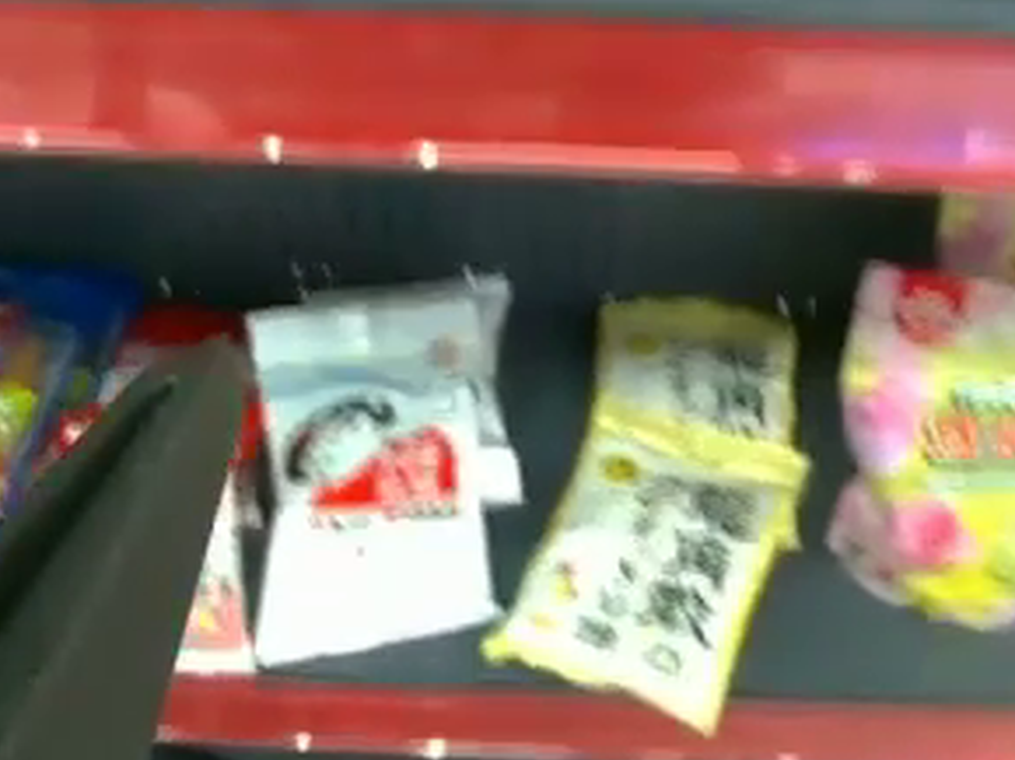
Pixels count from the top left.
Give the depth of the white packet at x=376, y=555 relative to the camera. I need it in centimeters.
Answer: Its depth is about 66.2 centimeters.
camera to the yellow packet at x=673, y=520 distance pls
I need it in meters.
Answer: I'd estimate 0.683 meters.
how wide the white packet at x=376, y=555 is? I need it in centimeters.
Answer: Around 11.7 centimeters across.
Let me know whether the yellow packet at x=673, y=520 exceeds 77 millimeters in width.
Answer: yep
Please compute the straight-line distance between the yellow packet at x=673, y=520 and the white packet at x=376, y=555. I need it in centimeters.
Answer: approx 17.4 centimeters
